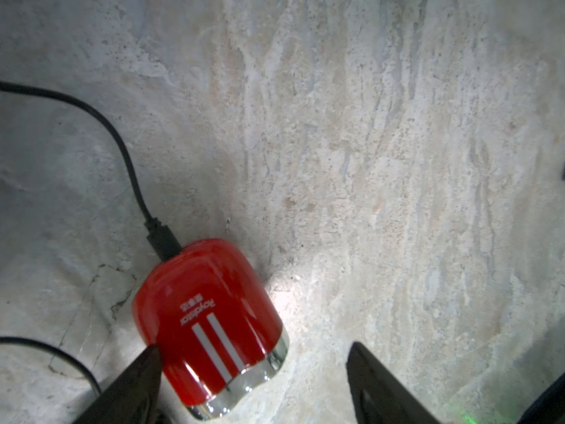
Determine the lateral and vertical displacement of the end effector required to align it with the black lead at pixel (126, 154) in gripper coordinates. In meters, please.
0.063 meters to the left / 0.061 meters up

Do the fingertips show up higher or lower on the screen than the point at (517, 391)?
higher

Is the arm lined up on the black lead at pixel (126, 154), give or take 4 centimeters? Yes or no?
no

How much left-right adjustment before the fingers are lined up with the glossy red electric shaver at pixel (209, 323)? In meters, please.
0.018 meters to the left

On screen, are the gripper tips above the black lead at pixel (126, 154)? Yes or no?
no

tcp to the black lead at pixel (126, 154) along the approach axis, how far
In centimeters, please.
5.5 centimeters

